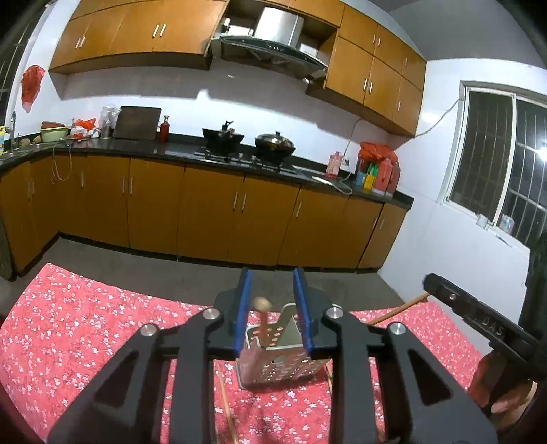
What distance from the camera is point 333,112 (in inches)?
69.50

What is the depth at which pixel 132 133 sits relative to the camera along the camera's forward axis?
1365 millimetres

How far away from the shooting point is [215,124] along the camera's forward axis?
62.69 inches

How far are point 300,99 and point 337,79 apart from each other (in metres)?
0.44

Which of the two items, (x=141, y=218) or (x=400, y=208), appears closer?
(x=141, y=218)

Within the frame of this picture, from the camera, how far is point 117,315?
0.28 metres

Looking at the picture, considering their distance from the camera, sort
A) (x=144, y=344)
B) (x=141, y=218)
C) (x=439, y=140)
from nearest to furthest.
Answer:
1. (x=144, y=344)
2. (x=141, y=218)
3. (x=439, y=140)

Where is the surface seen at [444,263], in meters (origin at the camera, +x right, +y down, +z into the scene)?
(1.425, 0.335, 1.290)

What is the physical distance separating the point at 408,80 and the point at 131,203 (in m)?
2.60

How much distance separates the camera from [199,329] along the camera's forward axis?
70mm

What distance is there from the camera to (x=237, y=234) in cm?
143.5

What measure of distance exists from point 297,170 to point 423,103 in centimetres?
159.7

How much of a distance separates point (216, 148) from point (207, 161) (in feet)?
0.82

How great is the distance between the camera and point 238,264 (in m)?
1.59

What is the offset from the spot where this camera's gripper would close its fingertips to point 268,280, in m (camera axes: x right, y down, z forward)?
(-0.033, 0.398, 1.399)

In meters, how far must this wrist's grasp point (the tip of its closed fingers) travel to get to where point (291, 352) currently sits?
0.14

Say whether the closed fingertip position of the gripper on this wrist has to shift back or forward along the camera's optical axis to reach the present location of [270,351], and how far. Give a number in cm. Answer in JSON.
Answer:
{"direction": "forward", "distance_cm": 6.1}

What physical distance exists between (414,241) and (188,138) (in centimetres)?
220.9

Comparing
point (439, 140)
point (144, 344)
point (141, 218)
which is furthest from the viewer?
point (439, 140)

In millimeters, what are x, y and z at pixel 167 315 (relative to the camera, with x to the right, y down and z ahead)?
(-197, 173, 331)

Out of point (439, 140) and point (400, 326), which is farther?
point (439, 140)

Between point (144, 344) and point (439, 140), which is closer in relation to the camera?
point (144, 344)

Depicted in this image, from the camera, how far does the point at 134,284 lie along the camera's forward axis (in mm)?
1082

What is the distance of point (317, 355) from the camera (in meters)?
0.07

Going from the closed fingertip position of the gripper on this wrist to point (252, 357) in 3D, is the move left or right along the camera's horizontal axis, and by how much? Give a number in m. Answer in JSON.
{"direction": "left", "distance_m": 0.023}

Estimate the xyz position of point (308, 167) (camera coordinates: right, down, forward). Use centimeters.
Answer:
(33.6, -52.2, 192.7)

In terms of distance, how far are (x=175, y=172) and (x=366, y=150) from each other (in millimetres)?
1748
